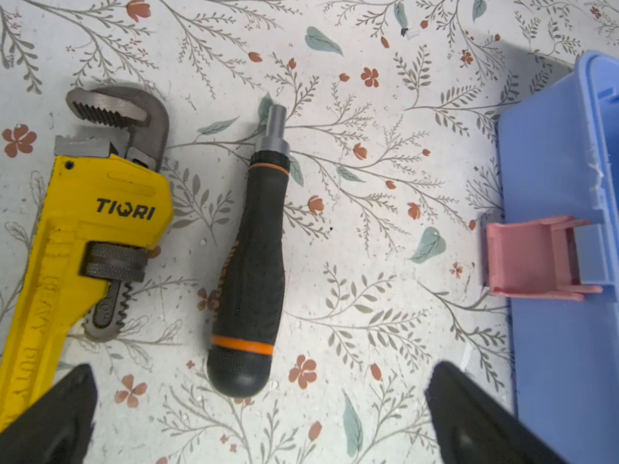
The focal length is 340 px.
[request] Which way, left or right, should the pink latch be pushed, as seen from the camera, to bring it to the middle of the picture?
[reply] left
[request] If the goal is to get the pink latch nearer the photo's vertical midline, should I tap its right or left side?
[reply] right
